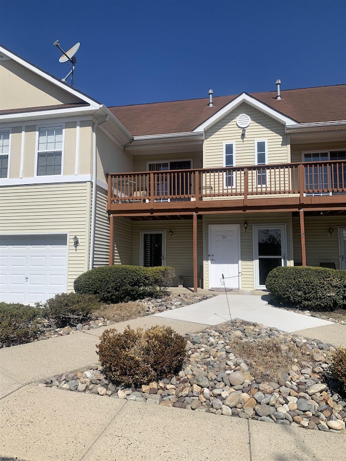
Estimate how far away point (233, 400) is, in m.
3.023
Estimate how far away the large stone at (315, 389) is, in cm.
323.4
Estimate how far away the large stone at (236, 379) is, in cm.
344.3
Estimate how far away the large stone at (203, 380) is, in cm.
342.4
